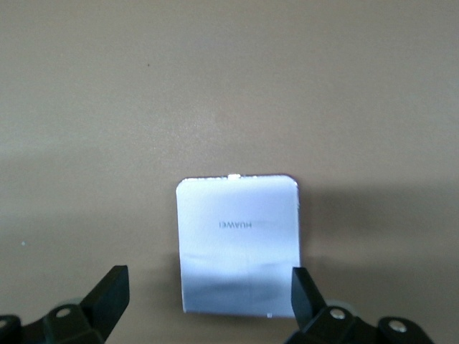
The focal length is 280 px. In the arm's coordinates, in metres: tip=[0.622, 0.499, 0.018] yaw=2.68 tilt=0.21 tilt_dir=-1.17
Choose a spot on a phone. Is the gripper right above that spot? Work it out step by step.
Phone: at (238, 244)
Going straight down, the gripper lands at: (214, 272)
Error right in the image ~ 0.016 m
Error up in the image ~ 0.018 m
Image right, in the arm's axes = (cos(yaw), sin(yaw)) = (cos(2.68), sin(2.68)) = (-0.895, 0.445)
Image up, in the arm's axes = (-sin(yaw), cos(yaw)) = (-0.445, -0.895)
Move = error right * image right + error up * image up = 0.016 * (-0.895, 0.445) + 0.018 * (-0.445, -0.895) = (-0.022, -0.009) m
New position = tip + move = (0.622, 0.499) + (-0.022, -0.009) = (0.600, 0.490) m
Length of the move = sqrt((-0.022)**2 + (-0.009)**2) = 0.024 m
Lined up (within 0.02 m)? 0.024 >= 0.02, so no
